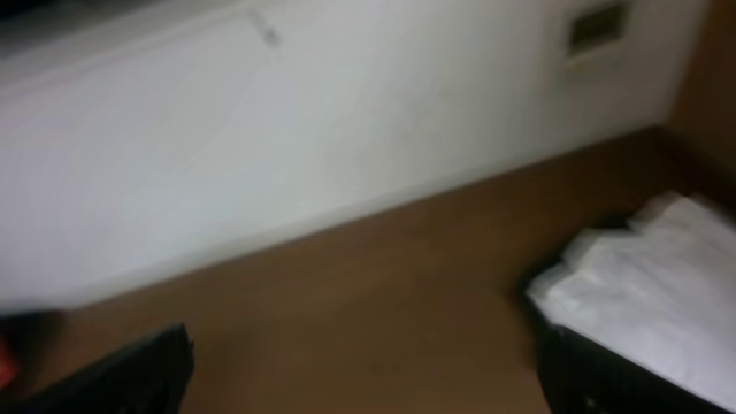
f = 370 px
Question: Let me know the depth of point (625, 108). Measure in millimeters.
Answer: 613 millimetres.

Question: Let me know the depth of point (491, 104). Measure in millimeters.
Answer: 557 millimetres.

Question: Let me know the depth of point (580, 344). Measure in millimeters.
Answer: 80 millimetres.

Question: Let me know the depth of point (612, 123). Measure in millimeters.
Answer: 630 millimetres.

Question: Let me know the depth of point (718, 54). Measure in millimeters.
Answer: 536 millimetres.

